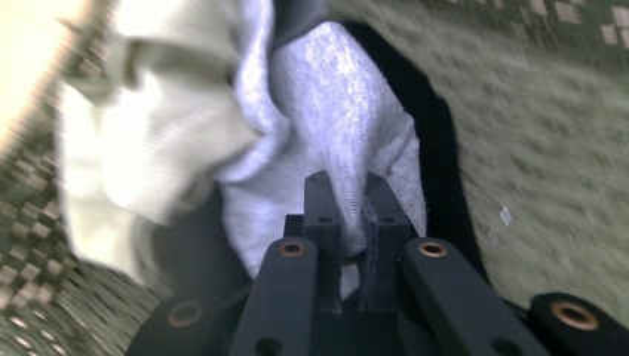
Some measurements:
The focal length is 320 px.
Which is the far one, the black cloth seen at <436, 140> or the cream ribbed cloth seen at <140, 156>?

the black cloth

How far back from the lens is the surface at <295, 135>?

0.120 meters

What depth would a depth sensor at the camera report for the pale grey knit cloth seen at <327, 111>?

0.108 meters

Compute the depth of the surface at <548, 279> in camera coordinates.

0.131 meters

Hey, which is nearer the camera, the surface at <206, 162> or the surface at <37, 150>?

the surface at <206, 162>

